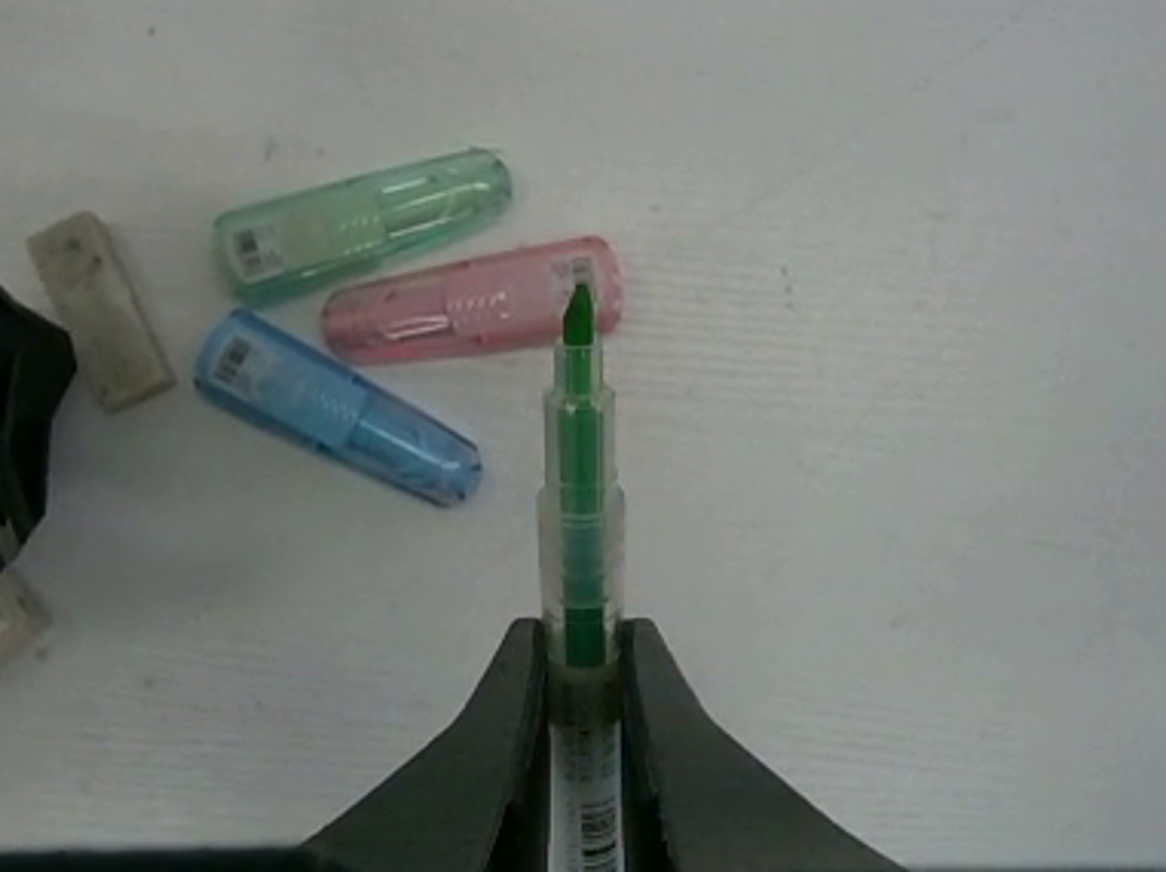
Prompt: the depth at the green pen @ (579, 500)? Use mm.
Response: The depth is 127mm.

Prompt: the pink capsule @ (485, 304) how wide
Use mm.
Response: The pink capsule @ (485, 304): about 26mm.

Prompt: How far does the green pen @ (579, 500) sit from the pink capsule @ (485, 304)? Use mm.
Response: They're about 216mm apart.

